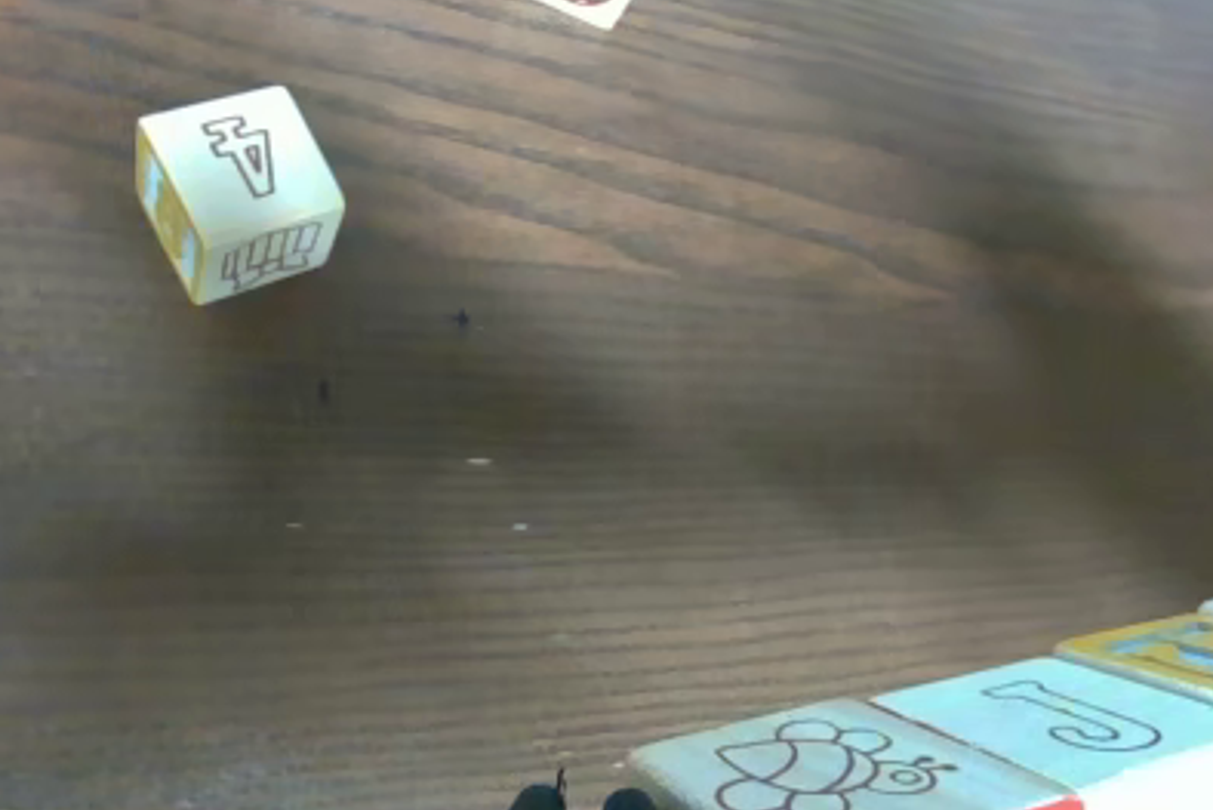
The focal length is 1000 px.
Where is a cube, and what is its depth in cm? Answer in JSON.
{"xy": [235, 180], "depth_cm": 19.2}
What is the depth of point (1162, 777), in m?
0.09
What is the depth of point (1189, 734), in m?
0.10
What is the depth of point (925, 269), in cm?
30.6
